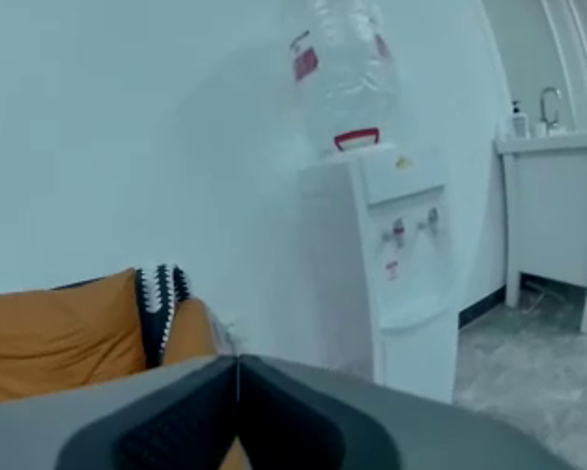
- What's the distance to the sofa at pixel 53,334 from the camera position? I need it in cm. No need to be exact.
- 48 centimetres
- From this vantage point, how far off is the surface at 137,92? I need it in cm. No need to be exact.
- 65 centimetres
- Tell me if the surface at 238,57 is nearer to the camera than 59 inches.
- yes
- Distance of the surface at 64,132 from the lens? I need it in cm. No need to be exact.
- 59 centimetres
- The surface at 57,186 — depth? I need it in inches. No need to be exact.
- 24 inches
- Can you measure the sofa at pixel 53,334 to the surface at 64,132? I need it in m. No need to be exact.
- 0.55 metres
